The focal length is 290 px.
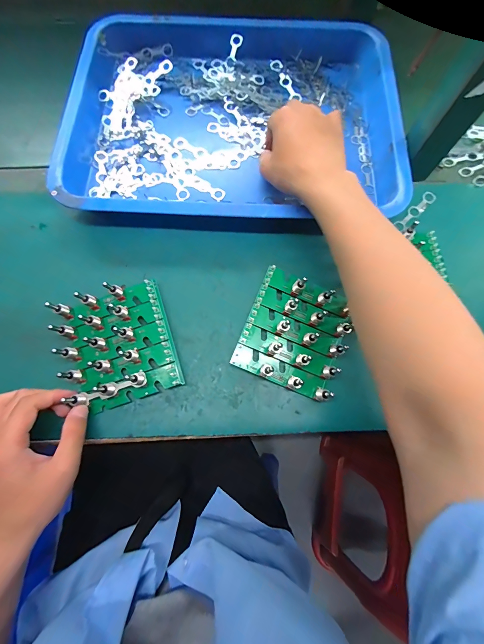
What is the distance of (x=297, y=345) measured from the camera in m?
0.329

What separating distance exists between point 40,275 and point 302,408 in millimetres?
369

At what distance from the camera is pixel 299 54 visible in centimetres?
43.4

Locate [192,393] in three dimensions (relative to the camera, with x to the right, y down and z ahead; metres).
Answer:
(-0.055, 0.079, 0.321)

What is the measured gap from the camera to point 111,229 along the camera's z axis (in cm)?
37.4

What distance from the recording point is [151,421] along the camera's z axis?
1.025 feet

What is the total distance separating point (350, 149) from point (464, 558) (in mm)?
444

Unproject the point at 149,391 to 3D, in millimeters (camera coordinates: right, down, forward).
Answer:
(-99, 75, 310)

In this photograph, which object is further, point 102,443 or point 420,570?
point 102,443

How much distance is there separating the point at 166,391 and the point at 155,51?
514 millimetres

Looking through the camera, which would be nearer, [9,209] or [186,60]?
[9,209]

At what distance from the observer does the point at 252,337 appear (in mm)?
324

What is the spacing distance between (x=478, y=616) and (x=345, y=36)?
2.056ft

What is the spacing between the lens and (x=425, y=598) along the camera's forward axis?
0.153 meters

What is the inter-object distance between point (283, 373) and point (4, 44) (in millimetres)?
707

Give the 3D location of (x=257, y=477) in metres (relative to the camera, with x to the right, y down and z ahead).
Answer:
(0.027, 0.282, 0.529)

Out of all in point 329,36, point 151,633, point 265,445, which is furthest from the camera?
point 265,445

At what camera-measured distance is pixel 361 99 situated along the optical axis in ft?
1.402

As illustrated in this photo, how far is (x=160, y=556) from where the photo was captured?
0.339m

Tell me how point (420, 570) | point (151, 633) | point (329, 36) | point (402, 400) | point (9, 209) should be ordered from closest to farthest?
point (420, 570)
point (402, 400)
point (151, 633)
point (9, 209)
point (329, 36)

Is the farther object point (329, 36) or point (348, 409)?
point (329, 36)

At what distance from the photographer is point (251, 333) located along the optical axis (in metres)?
0.325

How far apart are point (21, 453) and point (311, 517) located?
3.113 ft
